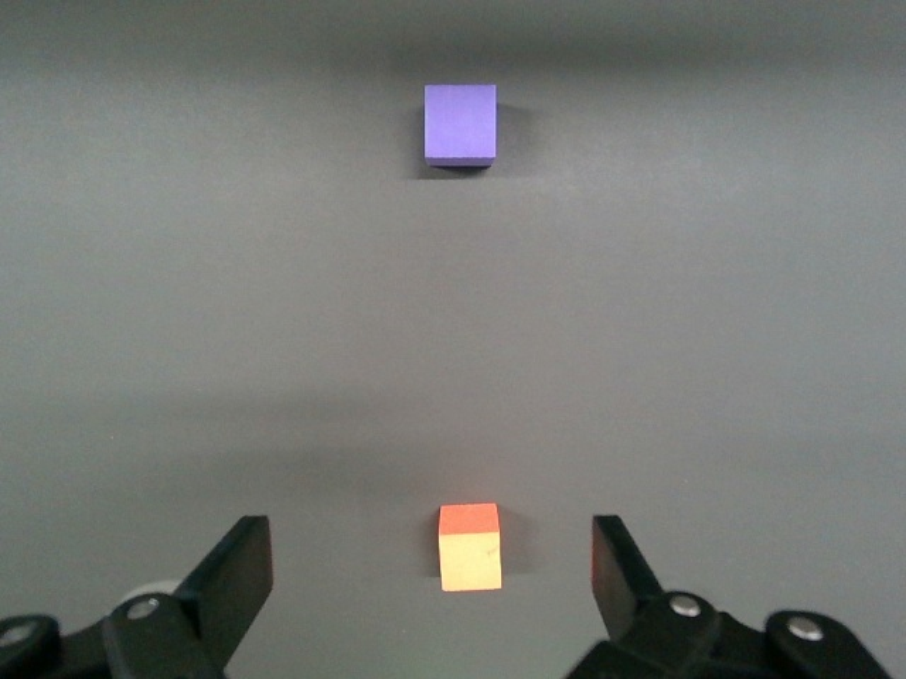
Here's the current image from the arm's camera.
Measured across, the orange block at pixel column 470, row 548 comes to 6.2cm.
The straight-line distance between the purple block at pixel column 462, row 122 and the orange block at pixel column 470, row 548 is 40.2cm.
The orange block at pixel column 470, row 548 is at a depth of 54.4cm.
